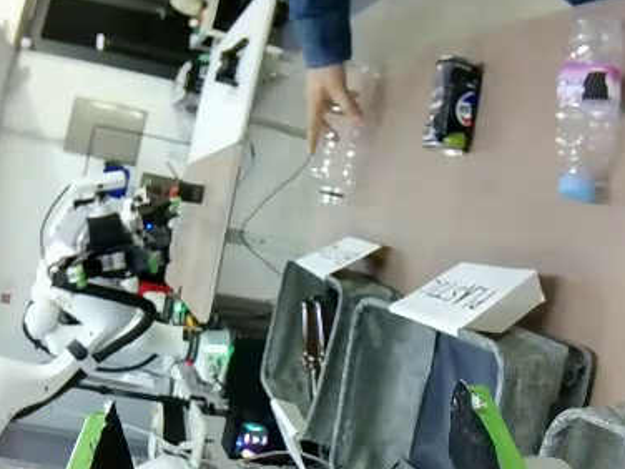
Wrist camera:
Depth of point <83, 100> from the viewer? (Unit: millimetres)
I'd estimate 4547 millimetres.
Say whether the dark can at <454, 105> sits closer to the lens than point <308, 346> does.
yes
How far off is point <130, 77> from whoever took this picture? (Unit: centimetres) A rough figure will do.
The camera is 461 centimetres from point <130, 77>.
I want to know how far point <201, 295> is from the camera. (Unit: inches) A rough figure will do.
Somewhere near 73 inches.
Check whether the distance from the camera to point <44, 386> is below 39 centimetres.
no
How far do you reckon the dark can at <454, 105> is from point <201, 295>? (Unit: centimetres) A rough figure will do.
Just about 132 centimetres.
